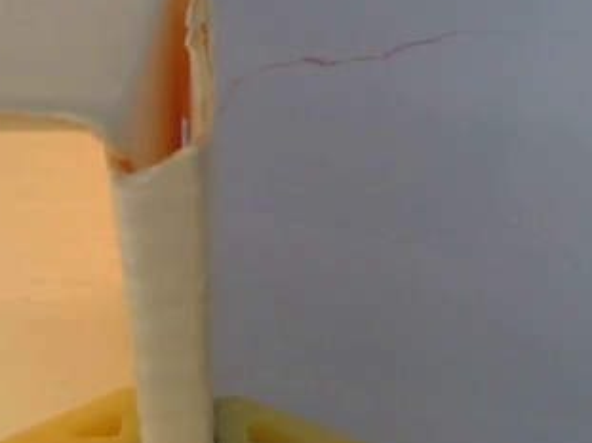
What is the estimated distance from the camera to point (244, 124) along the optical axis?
0.239 metres

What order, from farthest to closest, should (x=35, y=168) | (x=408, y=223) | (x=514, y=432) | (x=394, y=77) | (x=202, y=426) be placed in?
(x=394, y=77) → (x=408, y=223) → (x=514, y=432) → (x=35, y=168) → (x=202, y=426)

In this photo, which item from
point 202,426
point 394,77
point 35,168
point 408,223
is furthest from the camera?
point 394,77

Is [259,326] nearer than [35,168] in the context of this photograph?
No

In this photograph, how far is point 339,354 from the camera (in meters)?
0.207

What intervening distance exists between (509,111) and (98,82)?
0.184 metres

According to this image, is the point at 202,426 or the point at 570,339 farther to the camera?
the point at 570,339

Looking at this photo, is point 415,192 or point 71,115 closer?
point 71,115

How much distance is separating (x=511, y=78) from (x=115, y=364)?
17.1 cm

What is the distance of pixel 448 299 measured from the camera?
210 mm

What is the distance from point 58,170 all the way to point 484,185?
157 mm

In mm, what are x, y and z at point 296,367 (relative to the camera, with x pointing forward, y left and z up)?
(206, 1, -39)

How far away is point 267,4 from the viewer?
0.844ft

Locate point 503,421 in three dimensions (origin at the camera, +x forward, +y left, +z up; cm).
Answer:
(19.7, -5.0, -4.9)

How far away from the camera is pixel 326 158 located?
0.231 m

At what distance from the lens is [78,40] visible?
0.076 metres

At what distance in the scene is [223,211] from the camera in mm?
227

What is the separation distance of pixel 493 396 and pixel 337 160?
7.8 cm

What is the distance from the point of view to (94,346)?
10.5 cm

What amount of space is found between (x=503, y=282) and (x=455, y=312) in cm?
1.5

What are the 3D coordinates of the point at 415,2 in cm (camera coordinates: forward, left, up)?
(25.1, -3.9, 7.3)

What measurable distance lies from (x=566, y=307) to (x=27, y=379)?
0.146 m

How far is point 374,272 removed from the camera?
0.215 metres
